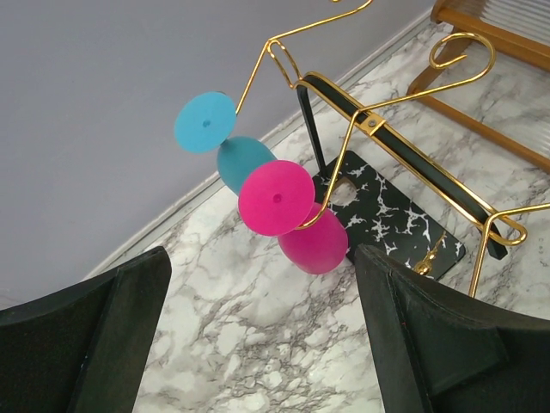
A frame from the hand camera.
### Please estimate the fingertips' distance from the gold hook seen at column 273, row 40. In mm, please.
312 millimeters

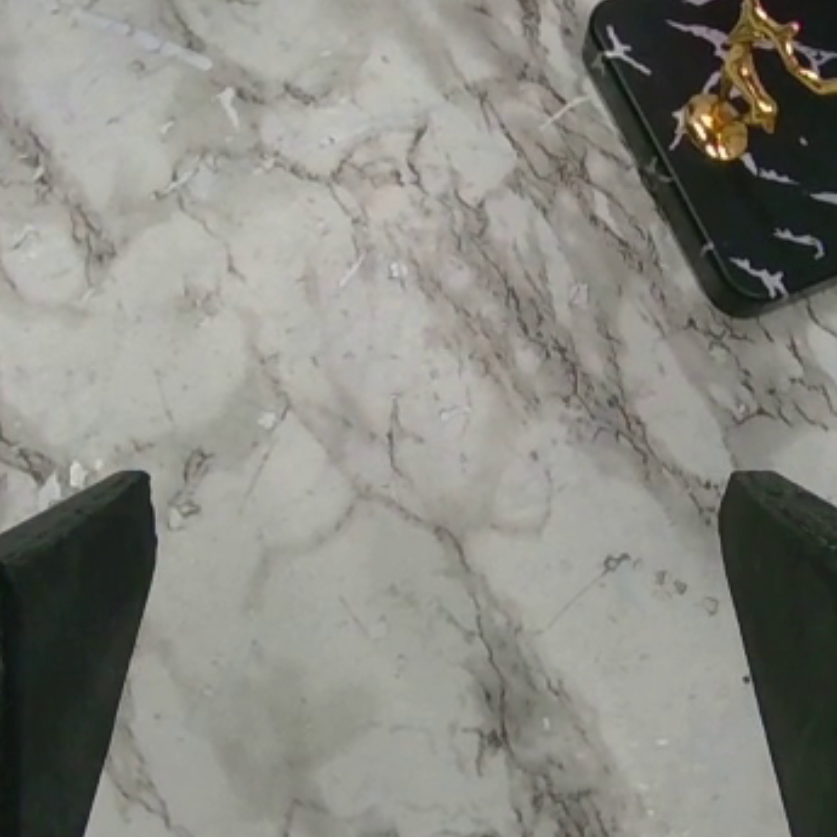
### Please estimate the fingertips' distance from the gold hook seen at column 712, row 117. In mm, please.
258 millimeters

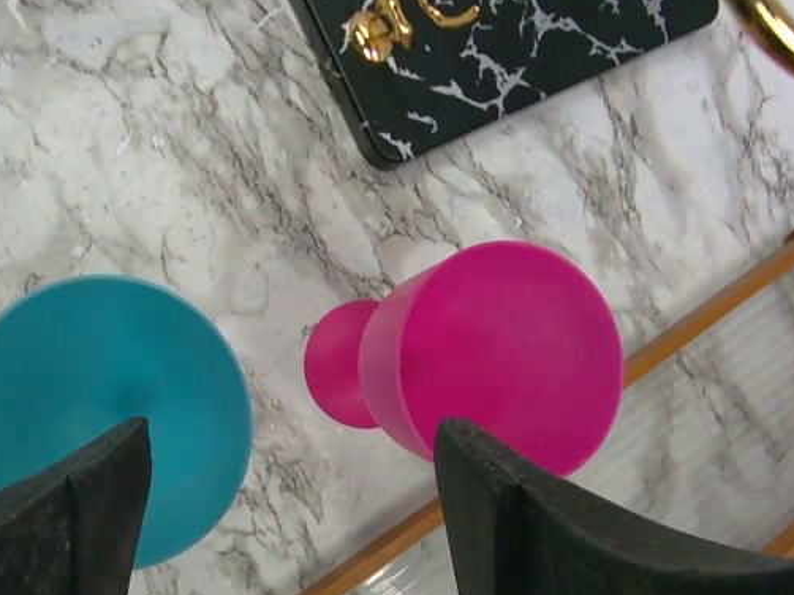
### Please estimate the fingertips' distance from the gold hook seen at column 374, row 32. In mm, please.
278 millimeters

